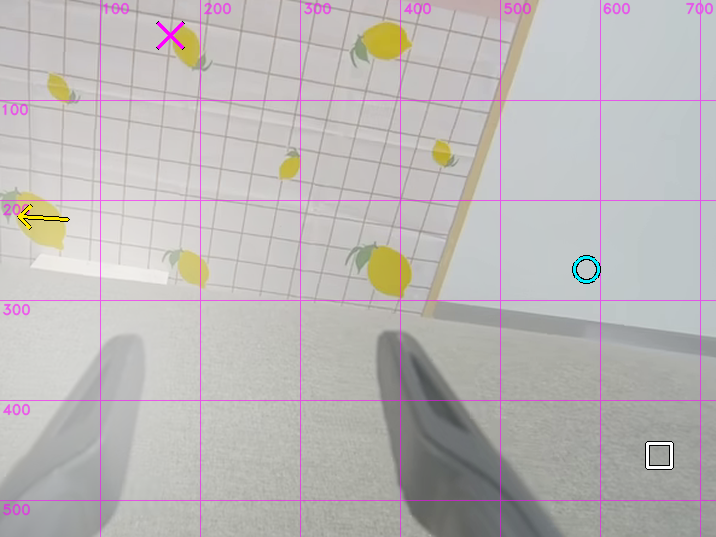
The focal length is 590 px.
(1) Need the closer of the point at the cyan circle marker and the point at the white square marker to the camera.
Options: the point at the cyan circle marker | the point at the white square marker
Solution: the point at the white square marker
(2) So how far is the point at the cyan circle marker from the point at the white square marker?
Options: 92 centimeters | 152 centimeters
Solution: 92 centimeters
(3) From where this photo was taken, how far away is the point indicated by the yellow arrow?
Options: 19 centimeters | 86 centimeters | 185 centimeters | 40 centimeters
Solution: 86 centimeters
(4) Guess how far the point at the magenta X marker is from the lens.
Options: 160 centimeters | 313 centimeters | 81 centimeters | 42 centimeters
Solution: 81 centimeters
